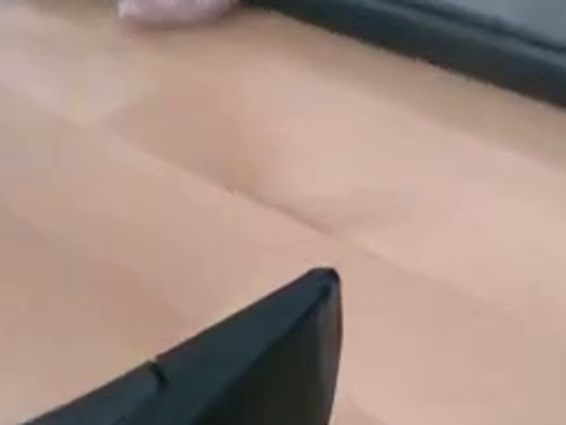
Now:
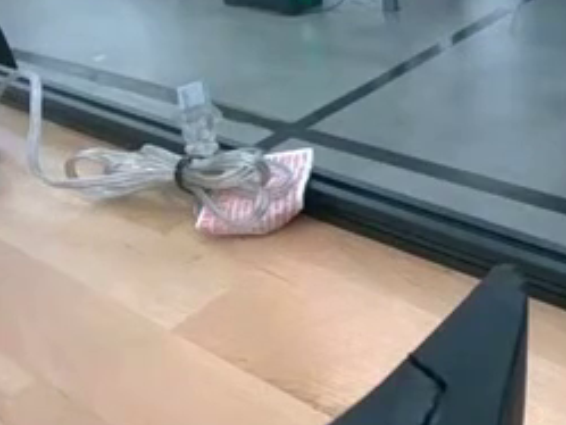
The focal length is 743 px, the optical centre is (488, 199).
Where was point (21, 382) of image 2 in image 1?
out of view
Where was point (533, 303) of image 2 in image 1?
[502, 93]
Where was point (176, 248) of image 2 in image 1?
[96, 42]
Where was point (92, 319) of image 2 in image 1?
[1, 115]
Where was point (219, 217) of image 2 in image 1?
[144, 2]
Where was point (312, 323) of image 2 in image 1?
[256, 117]
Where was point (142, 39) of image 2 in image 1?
out of view
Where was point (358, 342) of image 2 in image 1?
[308, 135]
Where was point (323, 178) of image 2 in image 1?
out of view
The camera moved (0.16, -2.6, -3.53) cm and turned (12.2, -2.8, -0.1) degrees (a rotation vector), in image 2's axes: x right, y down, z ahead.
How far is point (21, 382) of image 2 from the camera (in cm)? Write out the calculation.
Same point in image 1: out of view, so can't triangulate
Estimated depth ≈ 31.0 cm
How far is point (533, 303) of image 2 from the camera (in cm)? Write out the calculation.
Same point in image 1: (502, 93)
Lens distortion: small
Without the rotation = (502, 93) rotated by (-12.2, 2.8, 0.1) degrees = (538, 252)
Shift in y = 252 − 303 = -51 px
Pixels from centre = 252 − 199 = 53 px
Depth = (focal length × move down − pixels from centre × move ahead) / shift = (743 × (-2.6) − 53 × (-3.53)) / (-51) = (-1931.8 − (-187.09)) / (-51) = -1744.71 / (-51) = 34.2 cm
